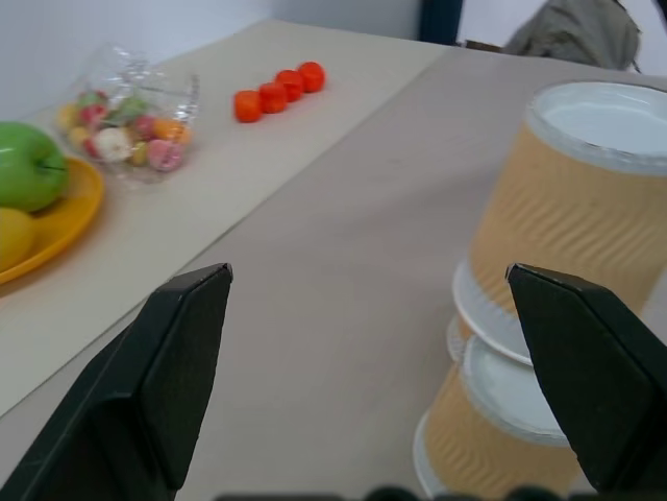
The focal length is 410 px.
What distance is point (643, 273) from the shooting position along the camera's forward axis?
0.12 meters

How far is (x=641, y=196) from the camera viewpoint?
0.11 meters

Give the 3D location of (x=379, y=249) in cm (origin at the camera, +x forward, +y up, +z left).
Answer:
(32.7, 0.1, -3.8)

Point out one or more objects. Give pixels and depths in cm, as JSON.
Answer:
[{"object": "top cup", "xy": [585, 204], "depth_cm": 11.6}]

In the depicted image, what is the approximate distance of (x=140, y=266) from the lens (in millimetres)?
322

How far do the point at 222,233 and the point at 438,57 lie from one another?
1.657 feet

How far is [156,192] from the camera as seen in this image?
39.9 cm

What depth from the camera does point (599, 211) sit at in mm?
116

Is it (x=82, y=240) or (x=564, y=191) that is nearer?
(x=564, y=191)

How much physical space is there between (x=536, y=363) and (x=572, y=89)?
94mm

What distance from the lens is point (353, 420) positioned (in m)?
0.23

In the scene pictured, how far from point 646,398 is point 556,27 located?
1.25 meters

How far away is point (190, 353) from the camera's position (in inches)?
2.89

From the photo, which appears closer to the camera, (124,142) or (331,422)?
(331,422)

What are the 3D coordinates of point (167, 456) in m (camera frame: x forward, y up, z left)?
(0.065, -0.033, 0.026)

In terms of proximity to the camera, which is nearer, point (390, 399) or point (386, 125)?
point (390, 399)

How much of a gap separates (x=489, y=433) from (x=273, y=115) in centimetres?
46.3

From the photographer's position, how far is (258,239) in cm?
34.3
